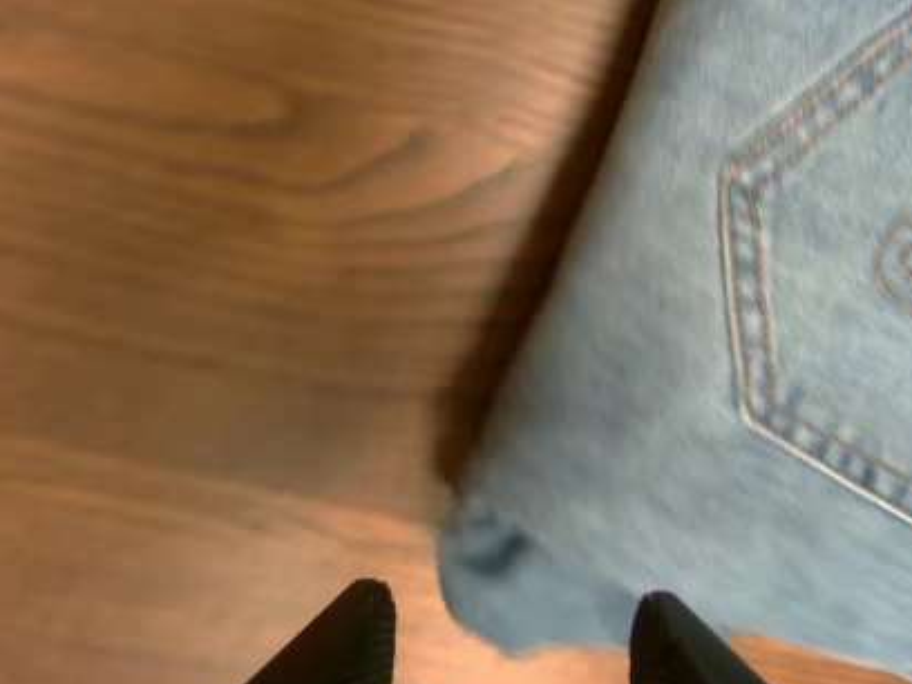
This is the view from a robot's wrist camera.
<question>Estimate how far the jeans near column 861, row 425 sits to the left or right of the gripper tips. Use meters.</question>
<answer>For the jeans: 0.113 meters right.</answer>
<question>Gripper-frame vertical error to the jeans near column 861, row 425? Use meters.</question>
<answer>Shift 0.051 meters down.</answer>
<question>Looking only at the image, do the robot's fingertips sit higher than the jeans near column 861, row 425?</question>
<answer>No.</answer>
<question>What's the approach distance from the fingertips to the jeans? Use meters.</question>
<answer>0.132 meters.</answer>
